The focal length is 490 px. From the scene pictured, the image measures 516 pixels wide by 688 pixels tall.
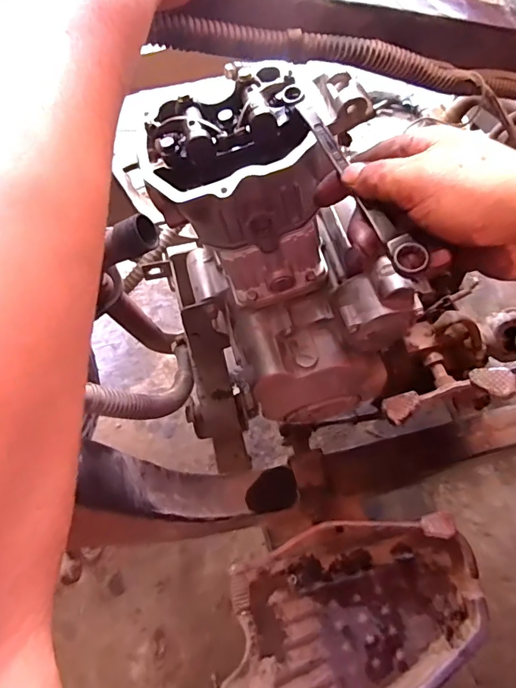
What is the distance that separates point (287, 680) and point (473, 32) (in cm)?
61.1

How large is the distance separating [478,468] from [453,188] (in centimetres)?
83.3

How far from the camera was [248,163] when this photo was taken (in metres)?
0.37

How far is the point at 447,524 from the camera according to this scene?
0.56 meters

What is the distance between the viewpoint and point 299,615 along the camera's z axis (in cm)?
57.3

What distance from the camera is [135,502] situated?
418 mm

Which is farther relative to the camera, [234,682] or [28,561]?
[234,682]

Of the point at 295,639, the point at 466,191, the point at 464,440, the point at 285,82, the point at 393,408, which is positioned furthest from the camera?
the point at 464,440

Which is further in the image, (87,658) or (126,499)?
(87,658)

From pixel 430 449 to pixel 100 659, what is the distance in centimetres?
61.0

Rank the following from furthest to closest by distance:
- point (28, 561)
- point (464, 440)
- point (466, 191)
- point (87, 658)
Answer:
1. point (87, 658)
2. point (464, 440)
3. point (466, 191)
4. point (28, 561)

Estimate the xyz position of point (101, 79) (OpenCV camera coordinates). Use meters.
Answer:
(-0.055, -0.094, 0.162)

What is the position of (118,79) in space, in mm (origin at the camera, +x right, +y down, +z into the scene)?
(-52, -99, 171)

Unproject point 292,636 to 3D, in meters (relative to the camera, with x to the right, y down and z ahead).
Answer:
(0.037, 0.303, 0.563)

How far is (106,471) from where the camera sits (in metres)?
0.39

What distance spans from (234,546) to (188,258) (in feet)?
1.78

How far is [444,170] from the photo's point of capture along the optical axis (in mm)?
247

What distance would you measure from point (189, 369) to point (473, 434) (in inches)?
15.03

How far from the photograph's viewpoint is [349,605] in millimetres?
582

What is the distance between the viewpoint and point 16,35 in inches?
5.91

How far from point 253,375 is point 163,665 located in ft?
1.89

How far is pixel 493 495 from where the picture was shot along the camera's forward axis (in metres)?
0.93

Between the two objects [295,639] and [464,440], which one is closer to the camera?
[295,639]
